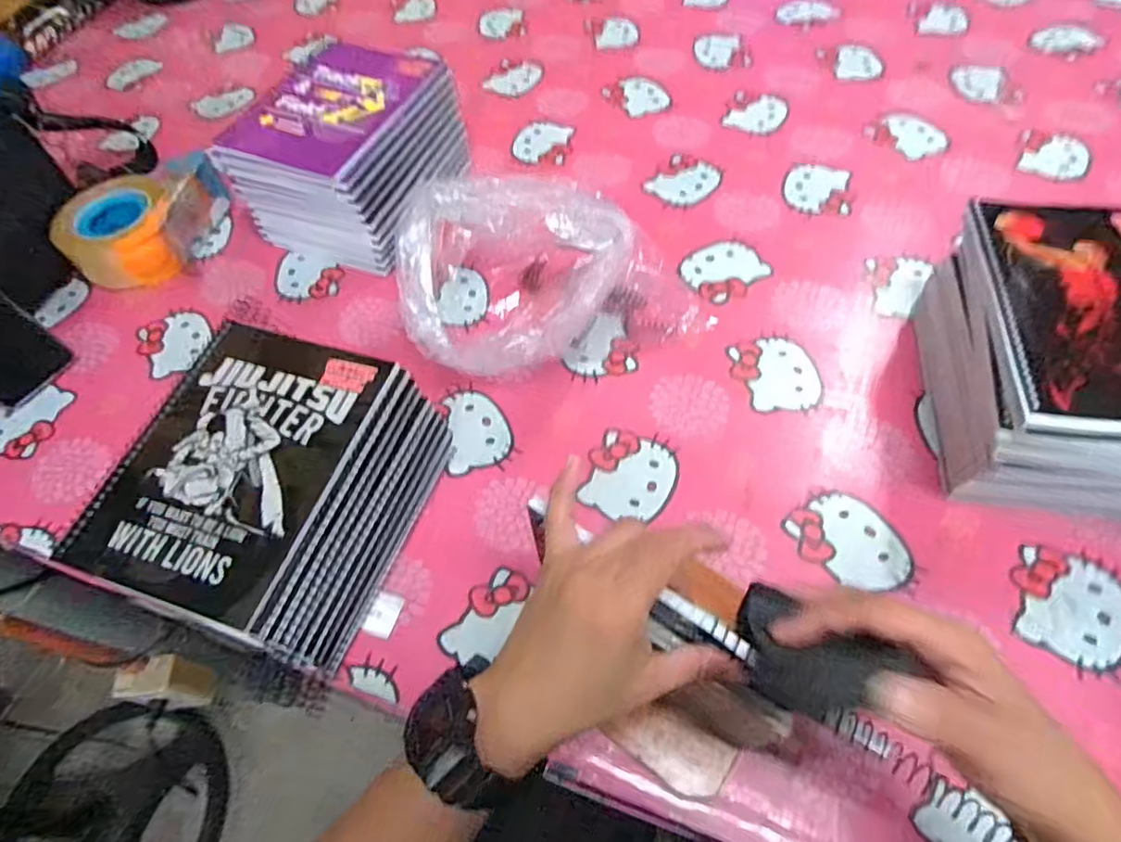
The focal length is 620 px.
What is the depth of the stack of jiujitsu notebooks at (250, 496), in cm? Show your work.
Endpoints: (345, 351), (200, 627)
Actual size ≈ 22.8 cm
Size in the image = √((345 - 200)² + (627 - 351)²) = 312 px
Distance = focal length · actual size / size in the image = 620 · 22.8 / 312 = 45.3 cm
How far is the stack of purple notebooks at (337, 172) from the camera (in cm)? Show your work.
Endpoints: (264, 239), (450, 70)
Actual size ≈ 26.5 cm
Size in the image = √((450 - 264)² + (239 - 70)²) = 251 px
Distance = focal length · actual size / size in the image = 620 · 26.5 / 251 = 65.5 cm
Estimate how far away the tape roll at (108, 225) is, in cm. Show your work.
Endpoints: (50, 235), (167, 235)
Actual size ≈ 12.4 cm
Size in the image = 167 - 50 = 117 px
Distance = focal length · actual size / size in the image = 620 · 12.4 / 117 = 65.7 cm
